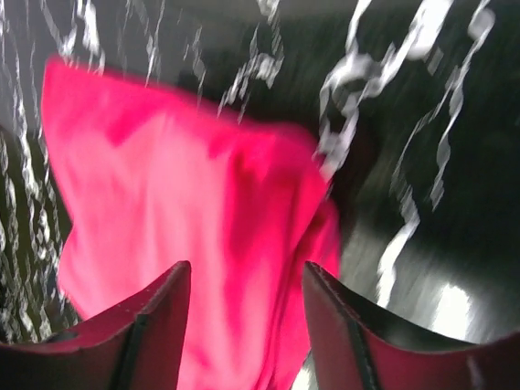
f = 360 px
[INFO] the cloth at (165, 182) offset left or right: Left 4.1 centimetres.
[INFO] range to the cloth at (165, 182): 18.5 centimetres.
